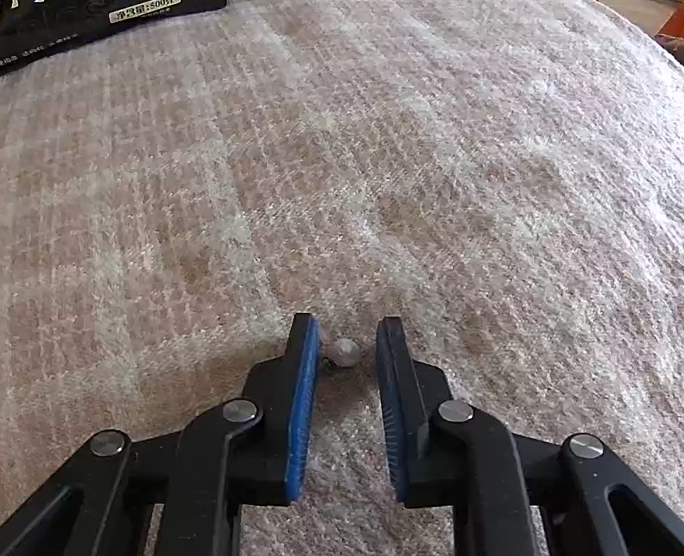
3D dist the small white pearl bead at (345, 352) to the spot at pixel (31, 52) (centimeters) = 24.6
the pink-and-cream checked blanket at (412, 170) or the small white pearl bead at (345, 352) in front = small white pearl bead
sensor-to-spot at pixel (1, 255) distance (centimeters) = 12.6
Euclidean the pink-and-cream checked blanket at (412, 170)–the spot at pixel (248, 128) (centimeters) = 7.0
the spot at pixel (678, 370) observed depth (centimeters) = 13.3
